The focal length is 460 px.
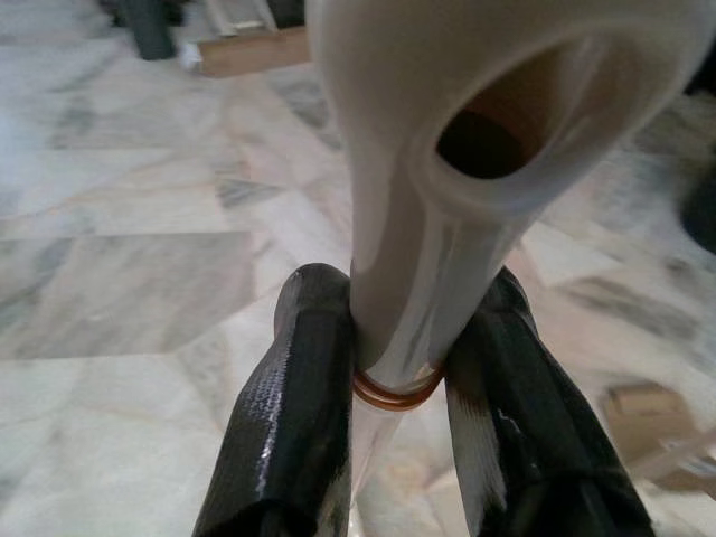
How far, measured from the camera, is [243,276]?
3.046ft

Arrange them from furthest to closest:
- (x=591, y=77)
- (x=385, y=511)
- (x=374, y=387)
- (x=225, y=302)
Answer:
(x=225, y=302) > (x=385, y=511) > (x=374, y=387) > (x=591, y=77)

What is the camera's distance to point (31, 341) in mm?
840

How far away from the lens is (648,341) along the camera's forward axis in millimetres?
883

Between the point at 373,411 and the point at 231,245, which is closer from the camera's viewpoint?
the point at 373,411

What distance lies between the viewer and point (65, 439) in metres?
0.752

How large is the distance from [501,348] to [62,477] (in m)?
0.873

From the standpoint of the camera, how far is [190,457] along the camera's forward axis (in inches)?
28.98

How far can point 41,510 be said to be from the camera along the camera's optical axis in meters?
0.679

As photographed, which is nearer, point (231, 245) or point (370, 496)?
point (370, 496)

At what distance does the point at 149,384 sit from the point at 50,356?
0.197 m

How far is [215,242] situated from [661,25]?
985 millimetres

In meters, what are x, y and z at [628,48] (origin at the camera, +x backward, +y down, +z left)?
(-0.057, -0.027, -0.033)

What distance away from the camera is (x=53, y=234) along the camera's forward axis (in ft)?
3.190

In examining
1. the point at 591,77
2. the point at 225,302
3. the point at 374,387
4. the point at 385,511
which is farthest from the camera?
the point at 225,302

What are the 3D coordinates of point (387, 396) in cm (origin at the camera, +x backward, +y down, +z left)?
(-9.0, 2.6, -0.5)

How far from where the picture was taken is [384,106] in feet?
0.212

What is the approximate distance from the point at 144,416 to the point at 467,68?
86.1cm

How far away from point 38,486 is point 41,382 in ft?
0.596

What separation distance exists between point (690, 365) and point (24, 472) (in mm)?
1169

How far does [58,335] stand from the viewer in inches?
33.41

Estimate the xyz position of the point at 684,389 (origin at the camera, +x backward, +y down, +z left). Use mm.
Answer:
(-834, 228, -588)

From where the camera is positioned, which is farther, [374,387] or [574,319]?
[574,319]
